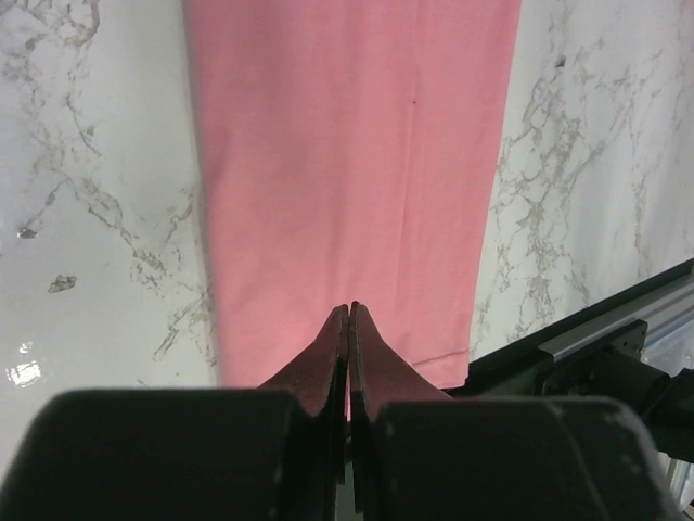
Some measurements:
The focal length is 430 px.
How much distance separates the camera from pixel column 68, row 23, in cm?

15.7

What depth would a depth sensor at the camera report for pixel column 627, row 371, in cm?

42.5

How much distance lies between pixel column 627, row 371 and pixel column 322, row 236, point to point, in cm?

36.9

